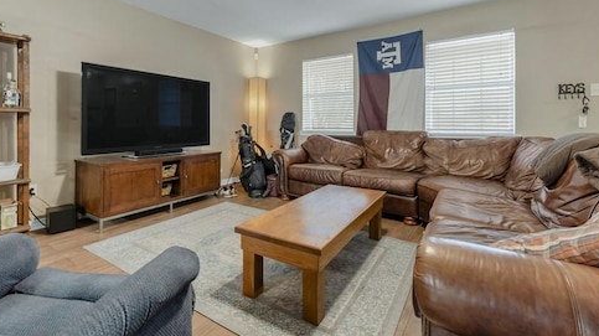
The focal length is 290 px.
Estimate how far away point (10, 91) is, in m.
2.42
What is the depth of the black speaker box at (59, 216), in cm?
260.5
